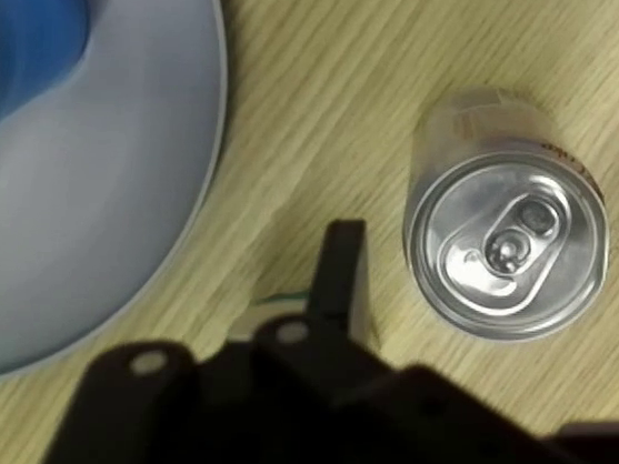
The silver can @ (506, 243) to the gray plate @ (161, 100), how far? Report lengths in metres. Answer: 0.159 metres
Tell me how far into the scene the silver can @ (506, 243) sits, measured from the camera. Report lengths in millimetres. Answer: 211 millimetres
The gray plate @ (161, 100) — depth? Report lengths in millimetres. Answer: 317 millimetres
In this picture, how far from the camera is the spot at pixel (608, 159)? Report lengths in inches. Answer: 12.0 inches
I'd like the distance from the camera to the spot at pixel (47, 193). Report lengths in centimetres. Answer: 33.7 centimetres
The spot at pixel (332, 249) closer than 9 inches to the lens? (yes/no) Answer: yes
